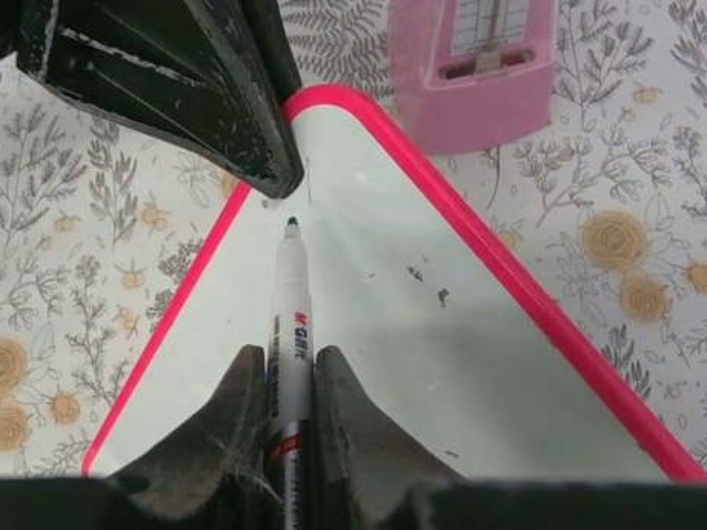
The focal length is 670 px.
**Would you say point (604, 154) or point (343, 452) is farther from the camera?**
Point (604, 154) is further away.

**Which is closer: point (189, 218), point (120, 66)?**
Going with point (120, 66).

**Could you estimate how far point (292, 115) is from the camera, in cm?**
Roughly 20.1 cm from the viewpoint.

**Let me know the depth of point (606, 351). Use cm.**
40.8 cm or so.

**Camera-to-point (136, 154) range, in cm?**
46.5 cm, roughly.

